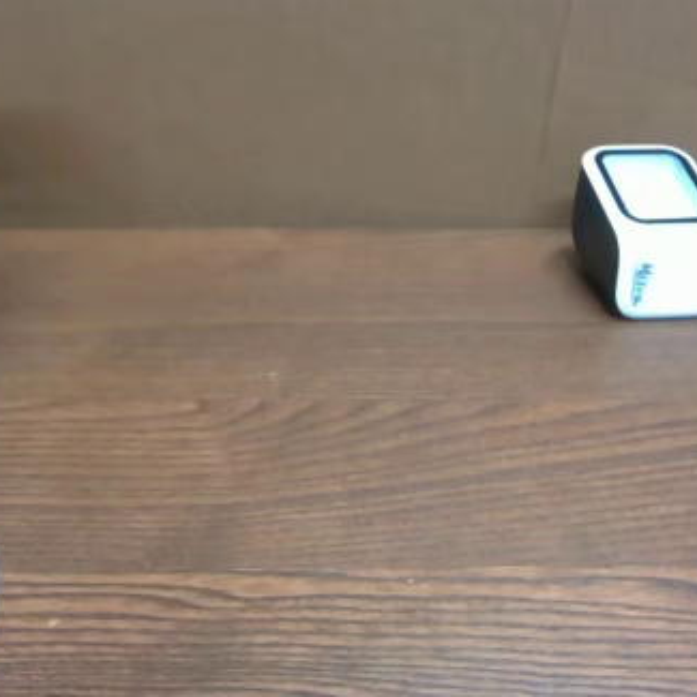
Estimate the straight-line distance from the gripper tips to the scanner. 41.8 cm.
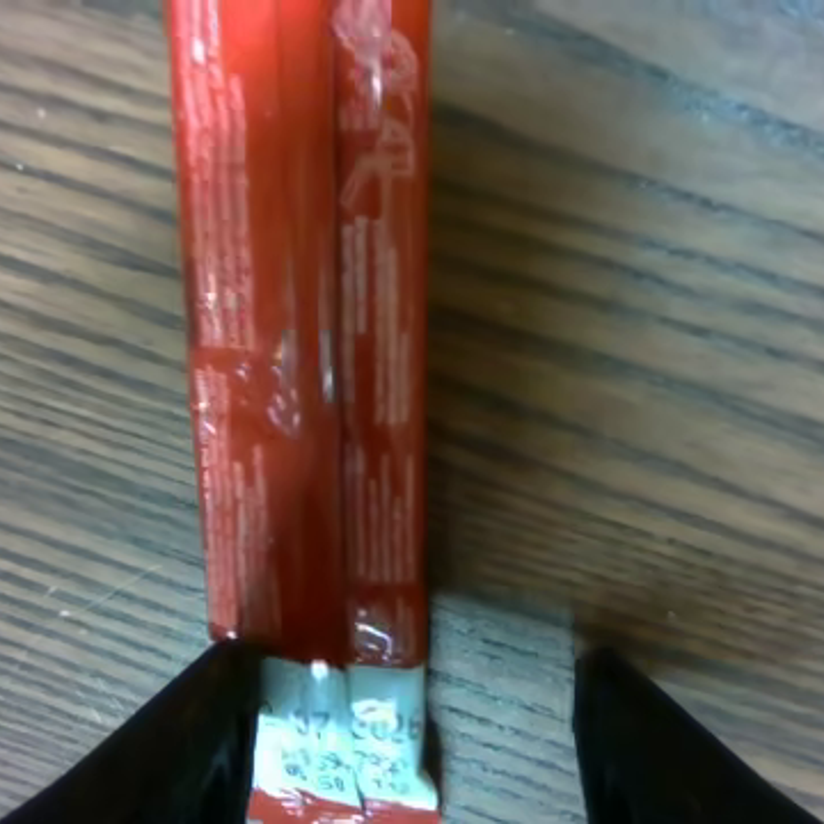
Estimate the straight-line distance from the gripper tips to the slim red stick packet near column 310, row 323. 4.7 cm.
